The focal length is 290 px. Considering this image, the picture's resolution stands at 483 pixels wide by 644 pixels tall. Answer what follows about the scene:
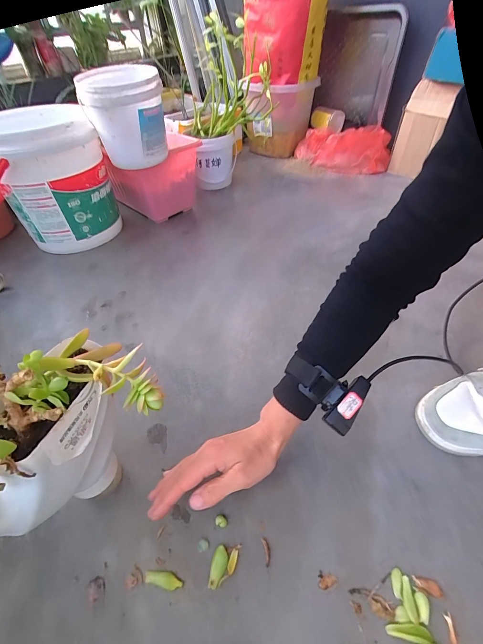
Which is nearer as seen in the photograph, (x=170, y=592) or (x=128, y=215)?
(x=170, y=592)

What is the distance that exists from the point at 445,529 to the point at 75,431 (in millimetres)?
391

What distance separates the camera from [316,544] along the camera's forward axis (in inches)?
12.32

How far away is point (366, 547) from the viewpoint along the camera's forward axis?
0.309m

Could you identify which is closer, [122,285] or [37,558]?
[37,558]

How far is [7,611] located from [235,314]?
18.14 inches

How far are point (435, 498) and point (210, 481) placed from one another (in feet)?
0.848

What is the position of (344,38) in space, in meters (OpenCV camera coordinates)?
(0.360, -0.989, 1.018)

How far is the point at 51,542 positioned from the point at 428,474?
441mm

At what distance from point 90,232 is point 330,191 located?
69.2 cm

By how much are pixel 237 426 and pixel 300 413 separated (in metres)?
0.114

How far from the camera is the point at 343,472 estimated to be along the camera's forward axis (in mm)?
358

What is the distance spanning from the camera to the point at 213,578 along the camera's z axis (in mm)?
294

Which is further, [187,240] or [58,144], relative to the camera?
[187,240]

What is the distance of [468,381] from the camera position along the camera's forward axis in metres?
0.389

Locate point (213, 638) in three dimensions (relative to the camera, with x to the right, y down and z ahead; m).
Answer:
(-0.026, 0.293, 0.271)

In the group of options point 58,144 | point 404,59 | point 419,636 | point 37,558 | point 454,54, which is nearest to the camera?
point 419,636

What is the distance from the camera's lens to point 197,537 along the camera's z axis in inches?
12.65

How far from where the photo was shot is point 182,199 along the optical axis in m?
0.813

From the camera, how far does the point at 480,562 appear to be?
0.955ft

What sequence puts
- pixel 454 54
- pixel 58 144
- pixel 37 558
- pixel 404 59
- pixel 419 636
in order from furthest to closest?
pixel 404 59 → pixel 454 54 → pixel 58 144 → pixel 37 558 → pixel 419 636

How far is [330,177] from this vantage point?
97.9cm

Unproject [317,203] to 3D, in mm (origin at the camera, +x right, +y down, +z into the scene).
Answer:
(224, -350, 862)
